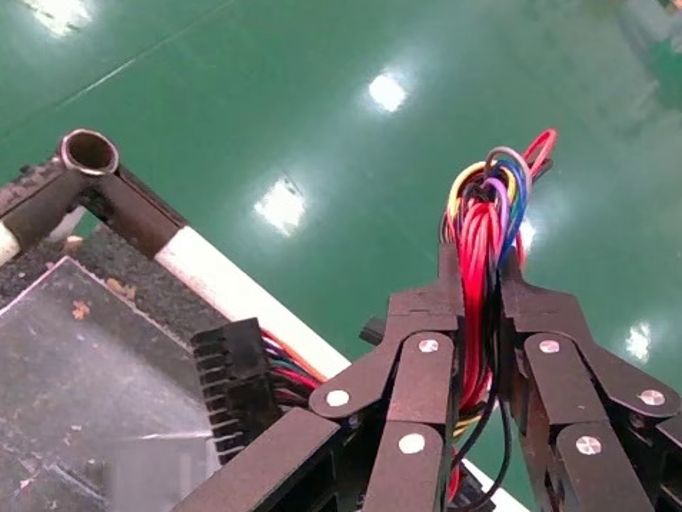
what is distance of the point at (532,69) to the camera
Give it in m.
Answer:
Maybe 2.709 m.
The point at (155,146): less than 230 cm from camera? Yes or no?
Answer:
yes
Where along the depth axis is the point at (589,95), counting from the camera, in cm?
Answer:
Maybe 297.4 cm.
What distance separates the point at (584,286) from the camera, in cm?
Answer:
Estimated at 232.7 cm.
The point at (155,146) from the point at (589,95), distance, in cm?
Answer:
Roughly 229.3 cm in a straight line.
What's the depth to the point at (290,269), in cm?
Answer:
It's about 155.1 cm away.
